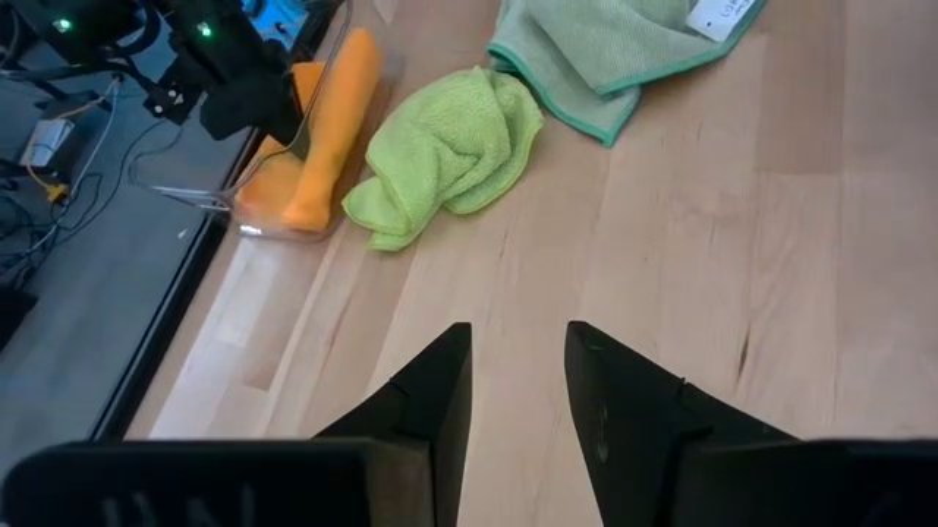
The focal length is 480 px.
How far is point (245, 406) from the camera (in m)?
0.394
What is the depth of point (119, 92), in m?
2.917
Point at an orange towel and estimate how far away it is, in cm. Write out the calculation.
Position in the image: (337, 117)
Edge pixels: (310, 122), (355, 138)
Size in pixels = √((355 − 310)² + (138 − 122)²) = 48 px
Real size ≈ 4.4 cm
Depth = focal length × real size ÷ size in pixels = 480 × 4.4 ÷ 48 = 44.0 cm
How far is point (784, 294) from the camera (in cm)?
27.5
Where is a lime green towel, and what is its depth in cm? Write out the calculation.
Position in the image: (450, 144)
Edge pixels: (349, 216), (530, 95)
Size in pixels = √((530 − 349)² + (216 − 95)²) = 218 px
Real size ≈ 17.9 cm
Depth = focal length × real size ÷ size in pixels = 480 × 17.9 ÷ 218 = 39.4 cm
